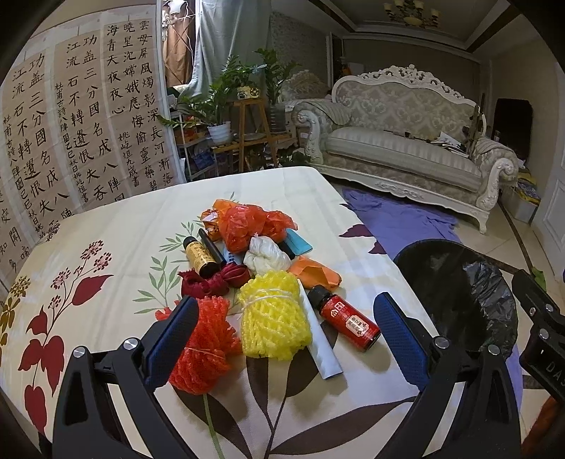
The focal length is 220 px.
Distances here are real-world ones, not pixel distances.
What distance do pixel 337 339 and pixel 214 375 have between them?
0.338 feet

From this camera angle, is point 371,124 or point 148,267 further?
point 371,124

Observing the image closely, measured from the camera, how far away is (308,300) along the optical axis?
180 millimetres

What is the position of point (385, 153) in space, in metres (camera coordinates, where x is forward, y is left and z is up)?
(1.360, -0.721, 0.603)

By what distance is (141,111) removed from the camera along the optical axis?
78.9 cm

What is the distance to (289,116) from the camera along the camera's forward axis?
5.601 ft

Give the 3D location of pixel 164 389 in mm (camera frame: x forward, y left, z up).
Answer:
(125, 100, -125)

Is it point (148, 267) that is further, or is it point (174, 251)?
point (174, 251)

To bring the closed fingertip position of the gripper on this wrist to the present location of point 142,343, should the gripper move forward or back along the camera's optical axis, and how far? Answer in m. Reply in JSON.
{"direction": "back", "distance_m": 0.065}

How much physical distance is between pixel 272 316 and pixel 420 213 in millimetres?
1631

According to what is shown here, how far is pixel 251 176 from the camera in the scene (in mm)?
446

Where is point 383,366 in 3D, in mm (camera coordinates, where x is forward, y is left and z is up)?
(139, -78, -103)

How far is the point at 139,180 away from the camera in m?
0.941

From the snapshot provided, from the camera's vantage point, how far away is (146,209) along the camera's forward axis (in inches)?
14.34

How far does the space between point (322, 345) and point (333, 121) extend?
1.814 m

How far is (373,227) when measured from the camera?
129.6cm

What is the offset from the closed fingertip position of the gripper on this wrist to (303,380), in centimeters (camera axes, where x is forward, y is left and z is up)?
(0.8, -1.4, -7.3)

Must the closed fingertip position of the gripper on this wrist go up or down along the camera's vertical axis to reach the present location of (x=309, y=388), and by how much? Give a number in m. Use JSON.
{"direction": "down", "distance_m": 0.078}

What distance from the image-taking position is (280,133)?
4.594 ft

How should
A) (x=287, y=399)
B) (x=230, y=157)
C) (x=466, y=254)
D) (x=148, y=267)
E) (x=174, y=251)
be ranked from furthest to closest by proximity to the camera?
(x=230, y=157) > (x=466, y=254) > (x=174, y=251) > (x=148, y=267) > (x=287, y=399)

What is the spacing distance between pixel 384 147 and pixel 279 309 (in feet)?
5.139

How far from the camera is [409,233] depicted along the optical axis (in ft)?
4.015

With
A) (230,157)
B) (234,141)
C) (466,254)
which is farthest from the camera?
(230,157)

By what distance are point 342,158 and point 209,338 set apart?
67.12 inches

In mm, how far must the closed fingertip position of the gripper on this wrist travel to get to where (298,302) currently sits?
34

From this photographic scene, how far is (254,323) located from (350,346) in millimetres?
82
